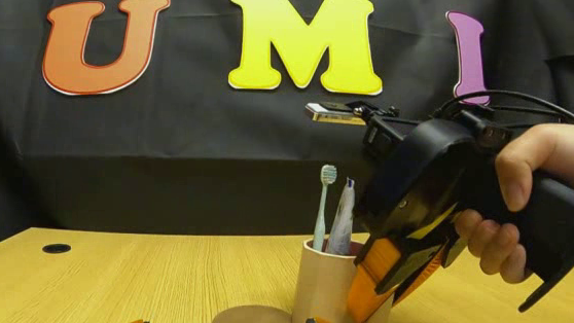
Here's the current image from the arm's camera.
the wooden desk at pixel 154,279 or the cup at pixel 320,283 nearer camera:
the cup
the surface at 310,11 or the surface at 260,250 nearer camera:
the surface at 260,250
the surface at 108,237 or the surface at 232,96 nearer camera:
the surface at 108,237
